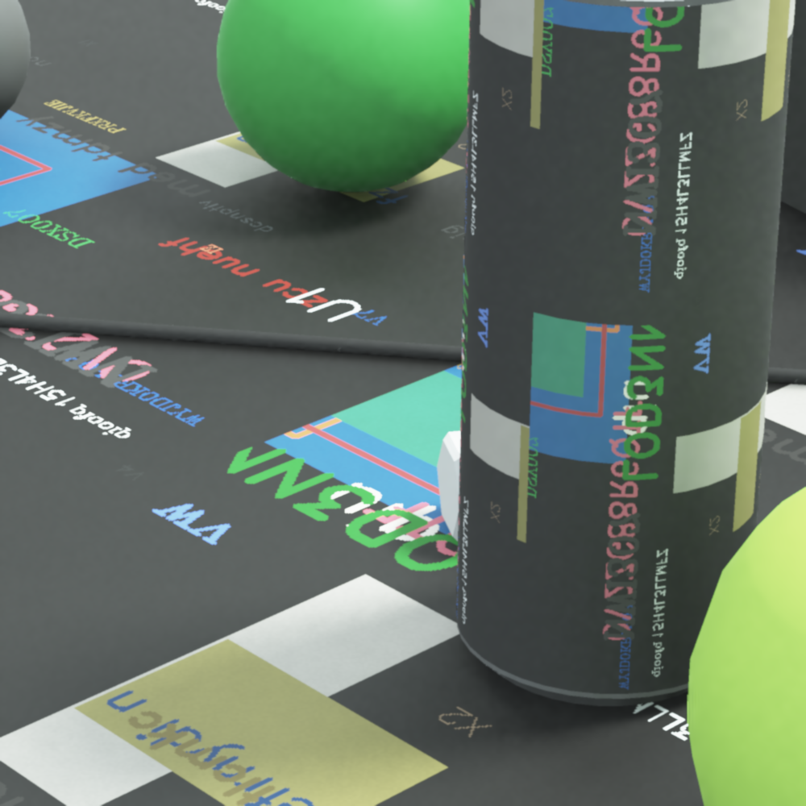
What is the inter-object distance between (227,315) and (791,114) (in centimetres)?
15.5

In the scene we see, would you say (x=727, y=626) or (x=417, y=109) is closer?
(x=727, y=626)

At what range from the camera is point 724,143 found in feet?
1.51

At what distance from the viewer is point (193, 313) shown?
0.66 metres

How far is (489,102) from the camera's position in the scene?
46.7cm

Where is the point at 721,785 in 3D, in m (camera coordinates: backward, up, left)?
(-0.419, -0.056, -0.046)

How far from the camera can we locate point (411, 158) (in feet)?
2.29

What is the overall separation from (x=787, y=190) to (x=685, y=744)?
0.25 meters

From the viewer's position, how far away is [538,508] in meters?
0.49

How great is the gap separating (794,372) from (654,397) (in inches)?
6.07

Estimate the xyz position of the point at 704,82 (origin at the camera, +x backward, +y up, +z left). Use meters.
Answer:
(-0.453, 0.050, -0.047)

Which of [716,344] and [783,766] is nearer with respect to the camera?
[783,766]

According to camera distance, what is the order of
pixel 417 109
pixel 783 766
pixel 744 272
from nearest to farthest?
pixel 783 766
pixel 744 272
pixel 417 109

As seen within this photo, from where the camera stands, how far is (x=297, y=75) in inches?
26.93

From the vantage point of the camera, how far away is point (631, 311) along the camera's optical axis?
46.8 centimetres

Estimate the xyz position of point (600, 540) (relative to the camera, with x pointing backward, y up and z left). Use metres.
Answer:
(-0.486, -0.023, -0.033)

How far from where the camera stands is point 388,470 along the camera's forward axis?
586mm

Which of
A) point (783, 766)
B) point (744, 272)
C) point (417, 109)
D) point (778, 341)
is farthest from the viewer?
point (417, 109)

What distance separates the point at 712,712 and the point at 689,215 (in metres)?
0.09

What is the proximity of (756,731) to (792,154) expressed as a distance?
1.066ft

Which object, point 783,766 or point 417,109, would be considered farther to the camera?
point 417,109

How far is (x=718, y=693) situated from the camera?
41.8 cm

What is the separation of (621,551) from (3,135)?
320mm
